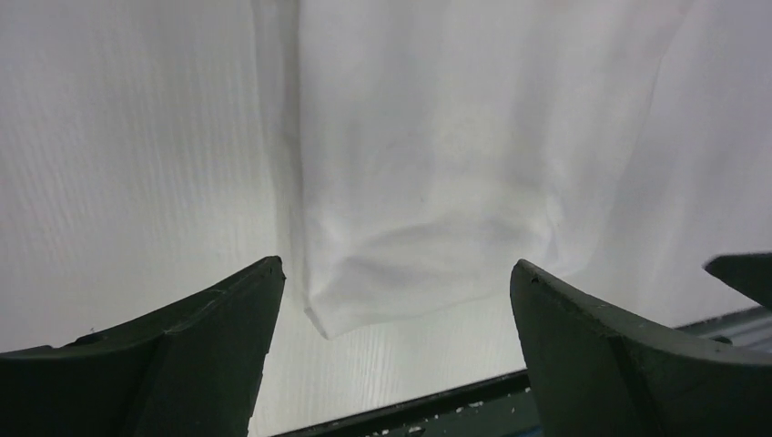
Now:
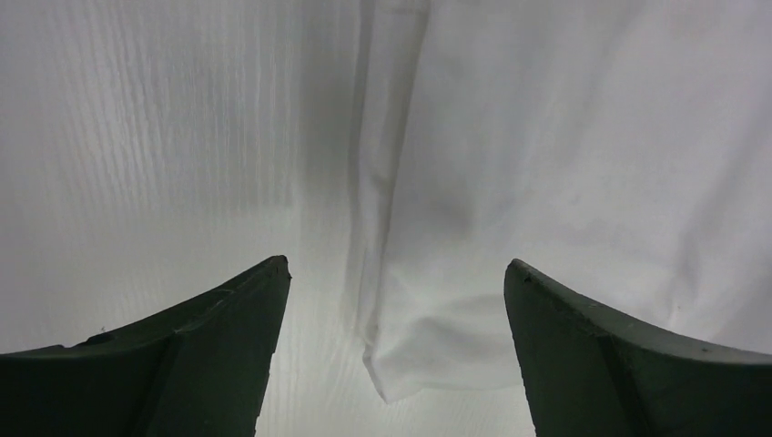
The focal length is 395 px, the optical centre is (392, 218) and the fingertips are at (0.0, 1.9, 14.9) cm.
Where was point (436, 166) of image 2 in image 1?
[331, 123]
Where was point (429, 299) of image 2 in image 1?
[348, 239]
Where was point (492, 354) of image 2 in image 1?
[417, 281]
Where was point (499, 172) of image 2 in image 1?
[381, 121]
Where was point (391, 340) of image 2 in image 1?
[321, 280]
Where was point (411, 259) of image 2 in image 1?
[326, 205]
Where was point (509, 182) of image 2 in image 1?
[391, 130]
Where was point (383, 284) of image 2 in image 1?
[306, 228]
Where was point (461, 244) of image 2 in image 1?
[363, 186]
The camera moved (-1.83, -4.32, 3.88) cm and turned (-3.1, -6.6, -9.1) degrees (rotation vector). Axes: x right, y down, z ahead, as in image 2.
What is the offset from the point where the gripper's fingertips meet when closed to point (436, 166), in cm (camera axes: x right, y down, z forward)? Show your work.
Match in image 1: (331, 123)
Lens distortion: small
With the camera's turn undone = (331, 123) rotated by (3.1, 6.6, 9.1) degrees = (394, 96)
Shift in y = 96 − 166 = -70 px
Pixels from centre = 96 − 218 = -122 px
Depth = (focal length × move down − pixels from centre × move ahead) / shift = (395 × (-4.32) − (-122) × 3.88) / (-70) = (-1706.4 − (-473.36)) / (-70) = -1233.04 / (-70) = 17.6 cm
Right of the camera = (x − centre x) × depth / focal length = (436 − 392) × 17.6 / 395 = 2.0 cm
Down from the camera = (y − centre y) × depth / focal length = (166 − 218) × 17.6 / 395 = -2.3 cm
From the fingertips = (right, down, depth) − fingertips = (2.0, -2.3, 17.6) − (0.0, 1.9, 14.9) = (2.0, -4.2, 2.7) cm
If I closed now, would that point be between the fingertips? no
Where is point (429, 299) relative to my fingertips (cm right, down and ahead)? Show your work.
Match in image 1: (348, 239)
Lens distortion: small
With the camera's turn undone = (348, 239) rotated by (3.1, 6.6, 9.1) degrees = (392, 214)
Shift in y = 214 − 299 = -85 px
Pixels from centre = 214 − 218 = -4 px
Depth = (focal length × move down − pixels from centre × move ahead) / shift = (395 × (-4.32) − (-4) × 3.88) / (-85) = (-1706.4 − (-15.52)) / (-85) = -1690.88 / (-85) = 19.9 cm
Right of the camera = (x − centre x) × depth / focal length = (429 − 392) × 19.9 / 395 = 1.9 cm
Down from the camera = (y − centre y) × depth / focal length = (299 − 218) × 19.9 / 395 = 4.1 cm
From the fingertips = (right, down, depth) − fingertips = (1.9, 4.1, 19.9) − (0.0, 1.9, 14.9) = (1.9, 2.2, 5.0) cm
If I closed now, would that point be between the fingertips? no
